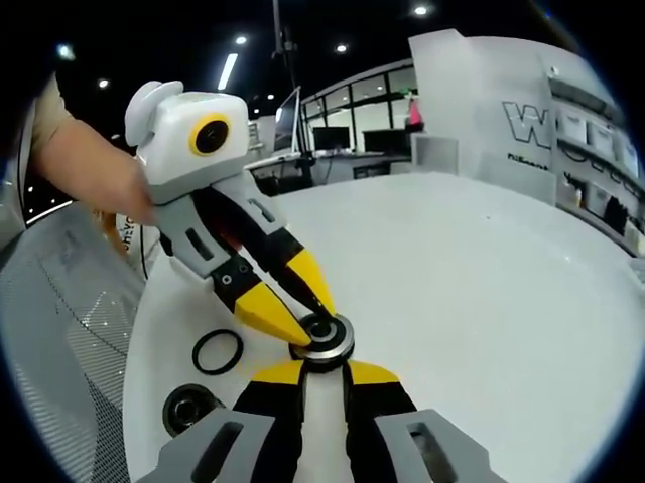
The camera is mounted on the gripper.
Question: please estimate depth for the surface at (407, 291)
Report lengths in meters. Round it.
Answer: The camera is 0.19 meters from the surface at (407, 291).

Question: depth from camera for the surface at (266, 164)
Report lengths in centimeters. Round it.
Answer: It's 58 centimeters away.

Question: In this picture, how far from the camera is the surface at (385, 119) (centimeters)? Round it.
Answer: Its depth is about 280 centimeters.

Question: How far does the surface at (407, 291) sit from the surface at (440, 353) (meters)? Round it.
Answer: Approximately 0.07 meters.

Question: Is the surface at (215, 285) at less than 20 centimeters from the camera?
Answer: Yes.

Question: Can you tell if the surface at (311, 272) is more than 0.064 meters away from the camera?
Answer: Yes.

